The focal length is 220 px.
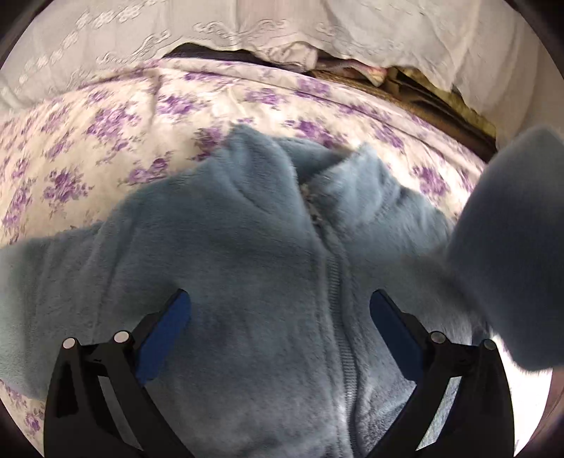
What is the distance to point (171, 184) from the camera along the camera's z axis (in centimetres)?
14.1

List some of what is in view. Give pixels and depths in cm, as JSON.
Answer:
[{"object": "fluffy blue fleece jacket", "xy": [247, 282], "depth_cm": 12.4}]

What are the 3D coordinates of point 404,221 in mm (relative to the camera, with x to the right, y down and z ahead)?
(112, -10, 174)

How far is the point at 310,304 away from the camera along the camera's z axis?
125 mm

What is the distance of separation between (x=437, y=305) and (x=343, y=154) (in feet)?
0.528

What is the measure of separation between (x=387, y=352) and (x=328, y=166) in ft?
0.498

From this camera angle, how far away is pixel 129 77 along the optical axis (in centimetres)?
22.7

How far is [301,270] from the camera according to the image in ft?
0.443

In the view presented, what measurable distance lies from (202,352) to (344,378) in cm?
8.3

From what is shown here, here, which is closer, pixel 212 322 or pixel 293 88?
pixel 212 322

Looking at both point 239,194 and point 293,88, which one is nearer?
point 239,194

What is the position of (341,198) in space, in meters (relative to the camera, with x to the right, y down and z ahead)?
(0.047, -0.027, 0.161)

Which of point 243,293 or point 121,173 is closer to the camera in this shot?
point 243,293

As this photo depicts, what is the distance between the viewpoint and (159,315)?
0.079 metres

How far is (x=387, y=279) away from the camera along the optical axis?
0.473ft

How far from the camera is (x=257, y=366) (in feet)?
0.329

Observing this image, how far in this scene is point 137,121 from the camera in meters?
0.183

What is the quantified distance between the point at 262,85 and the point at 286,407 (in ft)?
1.042
